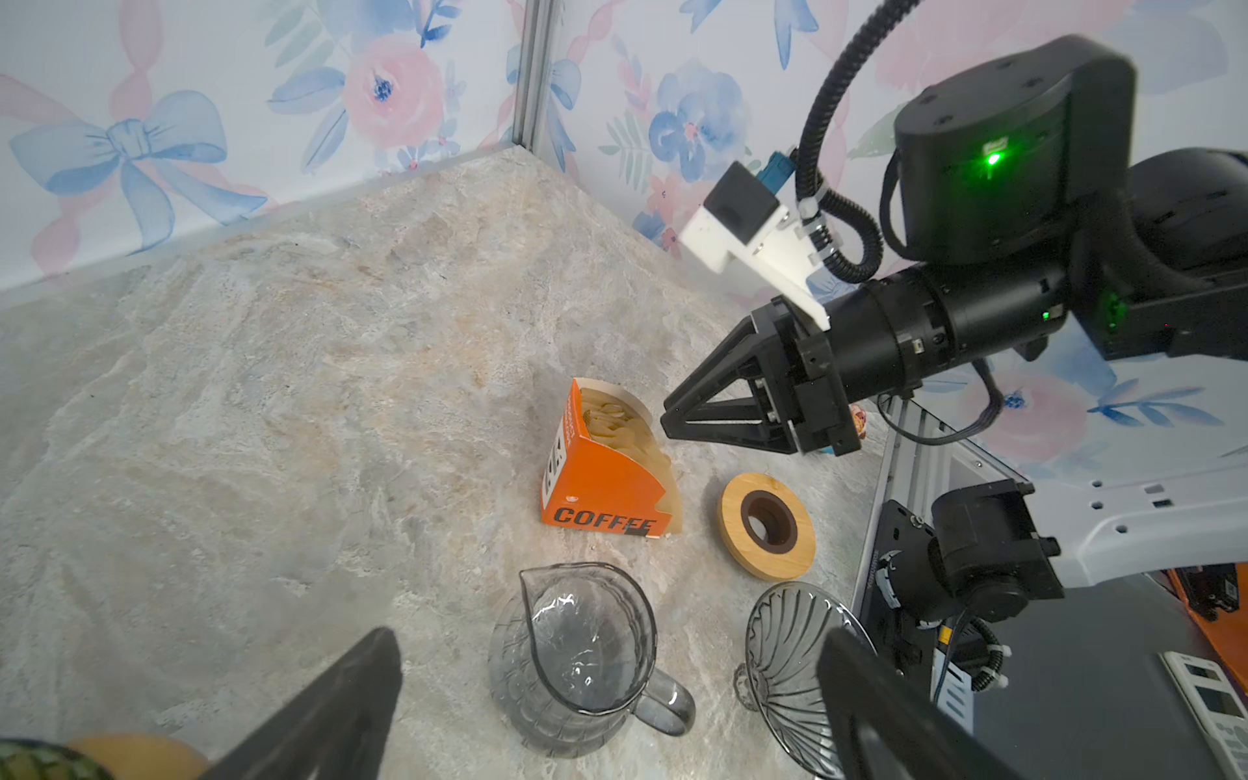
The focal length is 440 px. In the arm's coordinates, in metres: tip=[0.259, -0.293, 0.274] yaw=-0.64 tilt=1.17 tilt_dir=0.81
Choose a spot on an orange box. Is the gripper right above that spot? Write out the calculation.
Orange box: at (605, 476)
Going straight down, the gripper lands at: (502, 740)
Error right in the picture: about 0.049 m
Error up in the picture: about 0.147 m
Picture right, in the arm's axes = (cos(yaw), sin(yaw)) = (cos(-0.64), sin(-0.64)) = (0.802, -0.597)
Picture up, in the arm's axes = (-sin(yaw), cos(yaw)) = (0.597, 0.802)
Move = error right * picture right + error up * picture up = 0.049 * (0.802, -0.597) + 0.147 * (0.597, 0.802) = (0.127, 0.089) m
Target = tip + move = (0.259, -0.293) + (0.127, 0.089) = (0.386, -0.204) m
Distance to move = sqrt(0.127^2 + 0.089^2) = 0.155 m
Lined up (within 0.02 m)? 0.155 >= 0.02, so no
